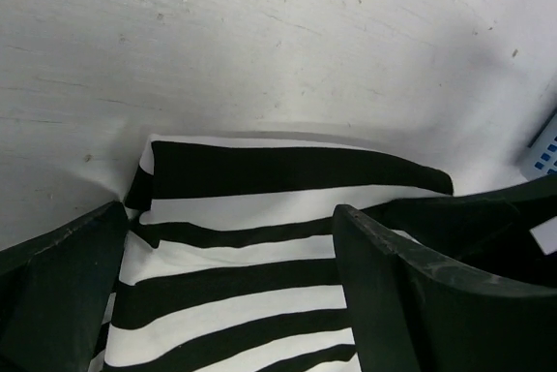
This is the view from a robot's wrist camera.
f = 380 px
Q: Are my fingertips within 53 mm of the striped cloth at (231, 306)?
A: no
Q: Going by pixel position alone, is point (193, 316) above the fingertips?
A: no
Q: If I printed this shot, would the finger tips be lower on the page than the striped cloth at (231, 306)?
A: no
